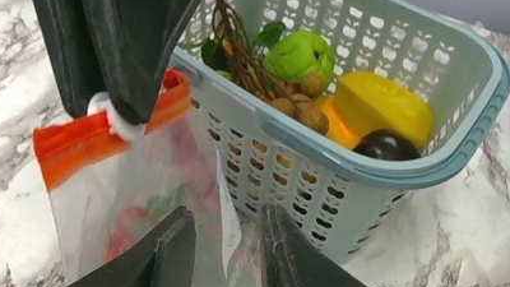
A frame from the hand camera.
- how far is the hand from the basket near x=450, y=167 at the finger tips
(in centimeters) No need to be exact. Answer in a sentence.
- I'd put it at 21 centimetres.
